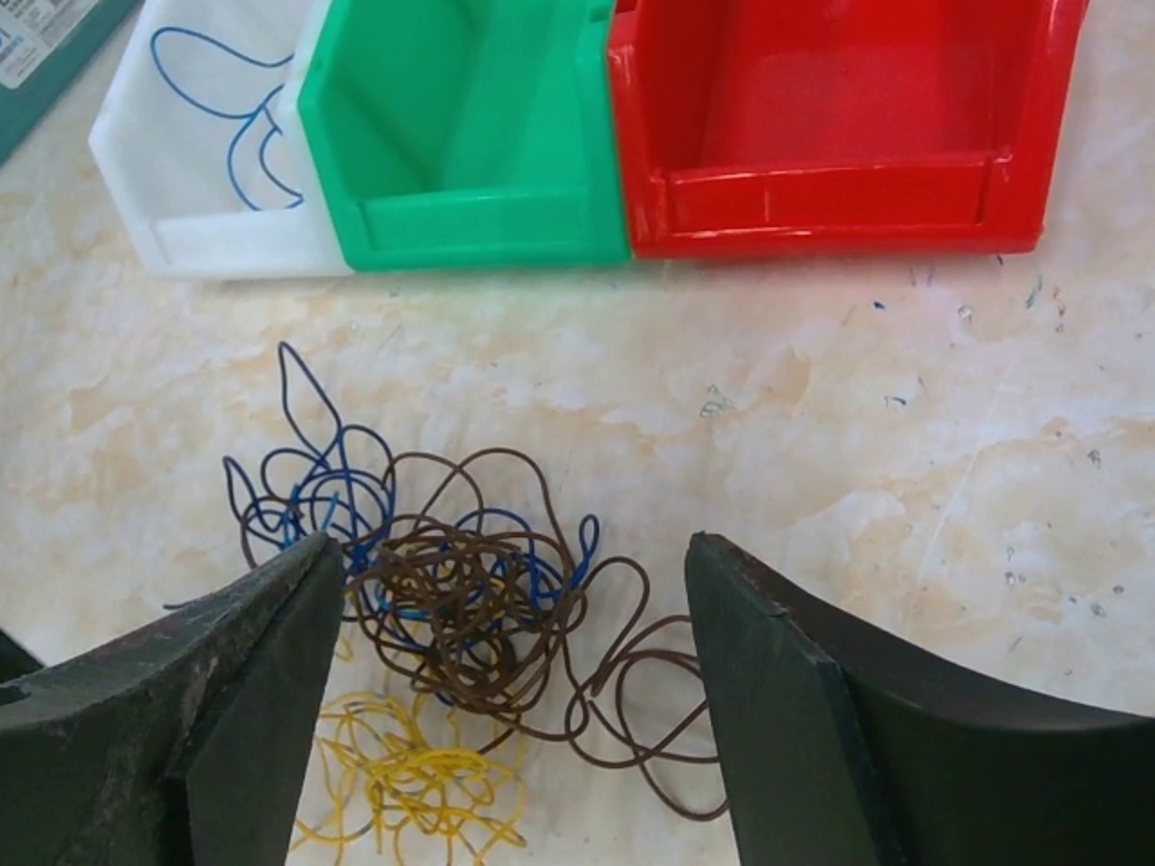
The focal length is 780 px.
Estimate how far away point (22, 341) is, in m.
0.451
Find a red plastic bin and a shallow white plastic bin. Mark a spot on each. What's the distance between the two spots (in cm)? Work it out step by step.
Red plastic bin: at (838, 125), depth ~ 28.2 cm
Shallow white plastic bin: at (201, 145), depth ~ 37.1 cm
Offset across the image ~ 27.2 cm
Depth offset = 37.1 - 28.2 = 8.9 cm
Distance = sqrt(offset across the image**2 + depth offset**2) = sqrt(27.2**2 + 8.9**2) = 28.6 cm
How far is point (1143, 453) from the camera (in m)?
0.213
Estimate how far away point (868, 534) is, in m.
0.235
